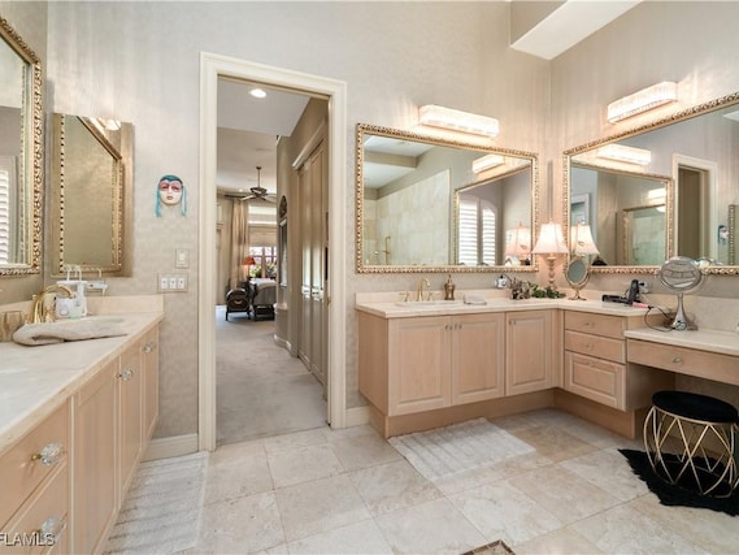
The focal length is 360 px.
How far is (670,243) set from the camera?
251cm

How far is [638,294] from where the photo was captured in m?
2.64

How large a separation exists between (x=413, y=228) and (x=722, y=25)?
7.70 ft

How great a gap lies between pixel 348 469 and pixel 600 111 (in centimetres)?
338

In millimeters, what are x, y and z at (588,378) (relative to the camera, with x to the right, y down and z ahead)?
(1572, 725, 2533)

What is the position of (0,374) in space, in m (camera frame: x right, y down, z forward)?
(-0.99, 0.26, 1.00)

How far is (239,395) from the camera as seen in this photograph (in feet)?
11.1

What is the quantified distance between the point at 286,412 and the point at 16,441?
94.4 inches

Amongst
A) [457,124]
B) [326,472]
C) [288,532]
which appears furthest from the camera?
[457,124]

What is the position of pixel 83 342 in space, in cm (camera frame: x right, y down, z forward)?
(-108, 25, 140)

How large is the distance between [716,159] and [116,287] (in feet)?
12.6

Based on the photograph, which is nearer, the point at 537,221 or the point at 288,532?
the point at 288,532

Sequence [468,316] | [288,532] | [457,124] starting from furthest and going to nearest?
[457,124]
[468,316]
[288,532]

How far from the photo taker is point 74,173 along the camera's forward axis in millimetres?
2106

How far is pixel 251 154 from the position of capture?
22.7 feet

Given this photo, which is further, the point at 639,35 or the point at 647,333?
the point at 639,35

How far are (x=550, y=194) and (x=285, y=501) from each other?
326 centimetres

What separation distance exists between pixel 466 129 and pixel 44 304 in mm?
3021

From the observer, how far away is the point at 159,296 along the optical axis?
227cm

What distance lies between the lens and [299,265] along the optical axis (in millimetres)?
4652

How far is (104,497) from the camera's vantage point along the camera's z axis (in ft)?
4.22

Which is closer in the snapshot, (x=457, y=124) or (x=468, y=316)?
(x=468, y=316)

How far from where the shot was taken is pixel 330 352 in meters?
2.71
